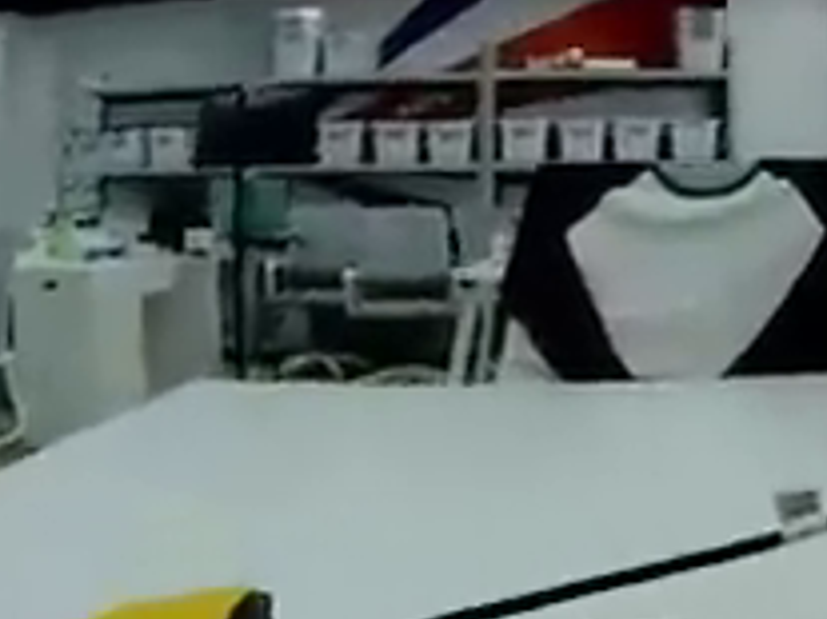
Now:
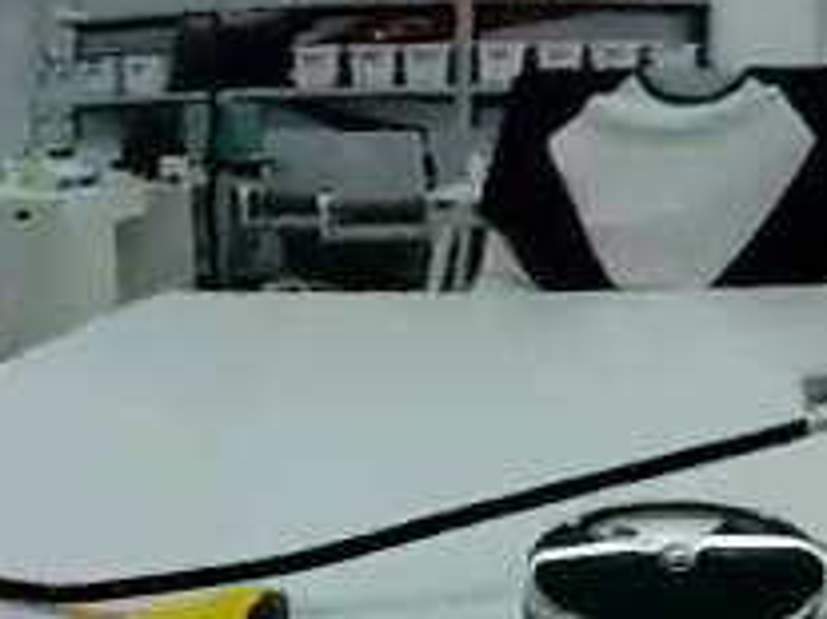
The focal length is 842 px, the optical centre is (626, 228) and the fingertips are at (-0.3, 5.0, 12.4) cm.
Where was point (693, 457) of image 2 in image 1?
[676, 565]
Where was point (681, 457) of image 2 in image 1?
[665, 565]
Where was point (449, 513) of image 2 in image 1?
[459, 614]
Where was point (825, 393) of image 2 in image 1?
[798, 508]
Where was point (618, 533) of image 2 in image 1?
out of view
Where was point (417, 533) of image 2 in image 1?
out of view
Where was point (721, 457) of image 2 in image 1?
[703, 564]
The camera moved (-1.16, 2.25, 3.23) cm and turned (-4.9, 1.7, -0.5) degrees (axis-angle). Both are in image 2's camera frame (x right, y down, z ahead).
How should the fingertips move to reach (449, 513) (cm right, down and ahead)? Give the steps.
In image 1: (459, 614)
Lens distortion: too large to triangulate
Depth ≈ 24.3 cm
Right of the camera ≈ -5.4 cm
Down from the camera ≈ 8.7 cm
Offset = (right, down, depth) - fingertips = (-5.4, 8.7, 24.3) - (-0.3, 5.0, 12.4) = (-5.1, 3.7, 11.9) cm
Would the fingertips close on that exact spot? no
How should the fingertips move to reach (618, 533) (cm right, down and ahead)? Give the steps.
In image 1: out of view, so can't triangulate
Depth ≈ 12.0 cm
Right of the camera ≈ -0.1 cm
Down from the camera ≈ 4.6 cm
Offset = (right, down, depth) - fingertips = (-0.1, 4.6, 12.0) - (-0.3, 5.0, 12.4) = (0.2, -0.4, -0.4) cm
Would the fingertips close on that exact spot? yes
